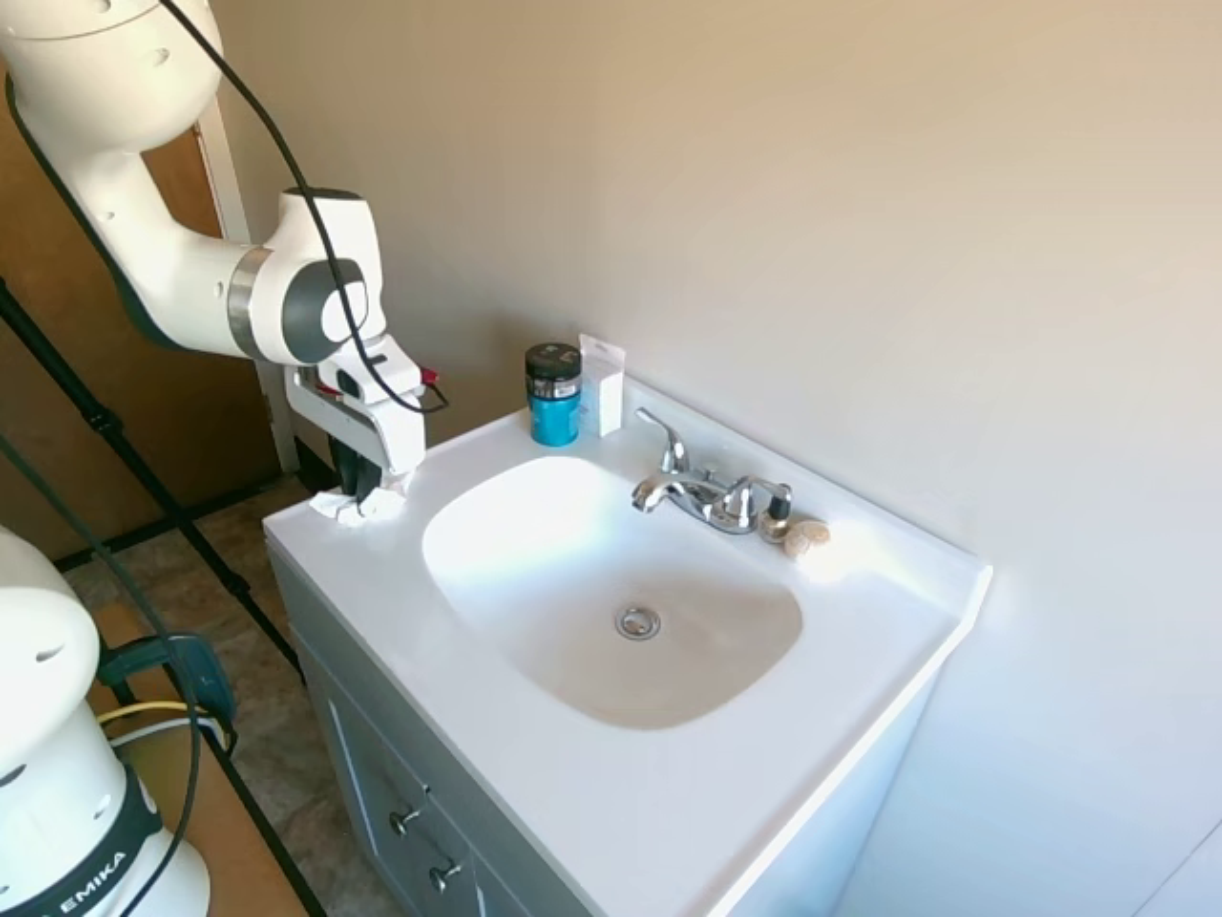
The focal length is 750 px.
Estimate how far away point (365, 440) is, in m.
0.747
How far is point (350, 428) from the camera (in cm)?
75.9
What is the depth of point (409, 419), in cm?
72.3
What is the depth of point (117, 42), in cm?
39.1
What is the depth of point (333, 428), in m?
0.785
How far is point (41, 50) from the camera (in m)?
0.388
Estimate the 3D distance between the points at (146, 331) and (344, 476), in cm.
26.1
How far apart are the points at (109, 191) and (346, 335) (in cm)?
18.9
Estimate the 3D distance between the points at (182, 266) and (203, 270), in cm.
1.9
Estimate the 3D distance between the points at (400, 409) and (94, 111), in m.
0.341
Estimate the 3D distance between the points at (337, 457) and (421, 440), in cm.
13.9
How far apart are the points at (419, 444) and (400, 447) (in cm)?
2.2
